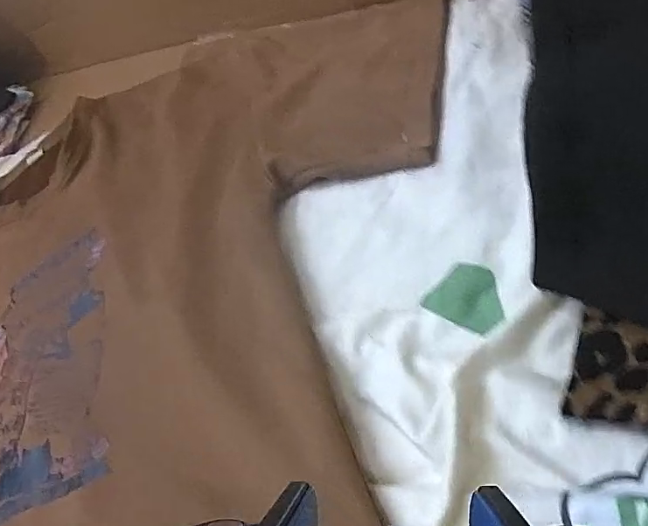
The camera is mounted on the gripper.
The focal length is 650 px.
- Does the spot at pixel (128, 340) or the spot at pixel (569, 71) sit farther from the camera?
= spot at pixel (128, 340)
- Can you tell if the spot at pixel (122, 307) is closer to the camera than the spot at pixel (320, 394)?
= No
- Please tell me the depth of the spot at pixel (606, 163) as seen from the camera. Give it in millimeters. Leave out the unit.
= 283
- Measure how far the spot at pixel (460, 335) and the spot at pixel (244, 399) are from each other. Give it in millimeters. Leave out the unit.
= 136
